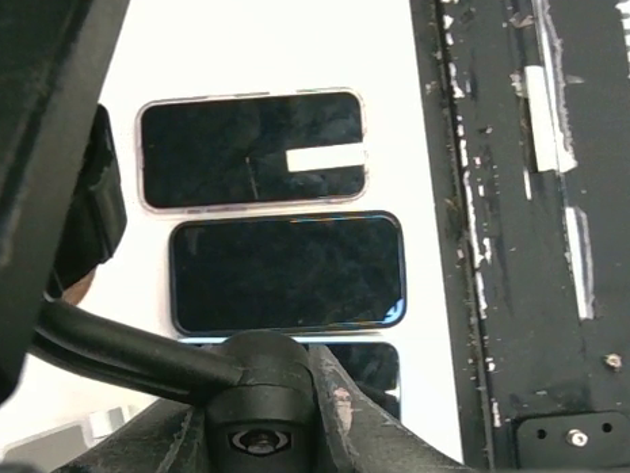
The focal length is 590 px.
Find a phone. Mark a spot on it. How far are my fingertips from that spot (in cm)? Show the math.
Where the fingertips would meet: pixel (265, 358), depth ≈ 14.9 cm
Phone: pixel (294, 273), depth ≈ 37.3 cm
Forward = object depth - fingertip depth = 37.3 - 14.9 = 22.4 cm
Right of the fingertips ≈ 1.5 cm
Down from the fingertips ≈ -2.6 cm
Straight-line distance = √(forward² + right² + down²) = √(22.4² + 1.5² + (-2.6)²) = 22.6 cm
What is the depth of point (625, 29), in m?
0.375
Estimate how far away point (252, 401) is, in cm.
10.1
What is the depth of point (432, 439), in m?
0.372
